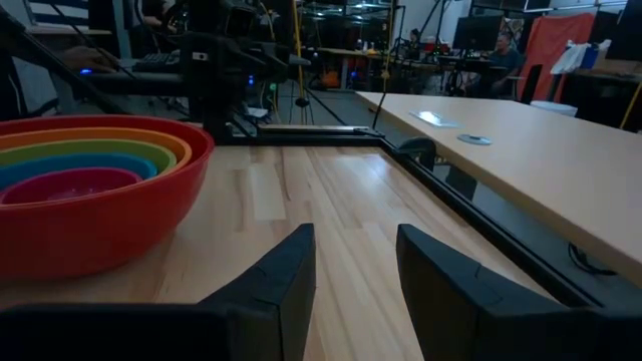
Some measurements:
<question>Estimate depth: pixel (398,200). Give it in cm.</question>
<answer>51 cm</answer>
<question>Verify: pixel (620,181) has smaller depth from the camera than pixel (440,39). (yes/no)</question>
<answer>yes</answer>
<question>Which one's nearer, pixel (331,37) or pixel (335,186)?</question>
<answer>pixel (335,186)</answer>
